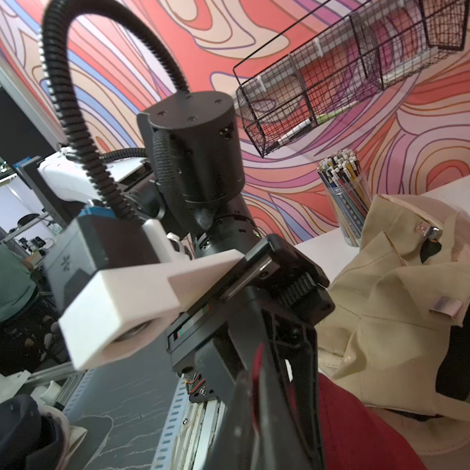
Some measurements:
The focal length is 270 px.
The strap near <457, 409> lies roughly 23.1 cm from the fingertips.
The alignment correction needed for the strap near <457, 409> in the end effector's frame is 16.8 cm right and 13.8 cm down.
